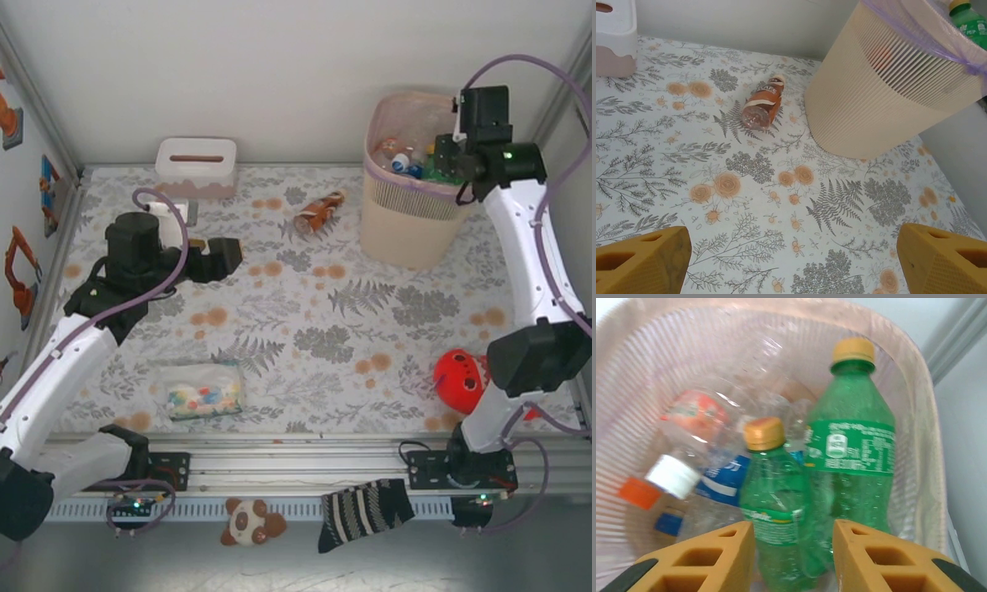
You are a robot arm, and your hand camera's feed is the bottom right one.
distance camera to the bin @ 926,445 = 15 centimetres
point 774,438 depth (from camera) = 17 centimetres
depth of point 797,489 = 17 centimetres
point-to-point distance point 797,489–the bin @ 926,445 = 9 centimetres
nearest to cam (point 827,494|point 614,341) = Point 827,494
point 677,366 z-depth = 23 centimetres
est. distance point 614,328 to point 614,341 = 1 centimetre
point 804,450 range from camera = 17 centimetres
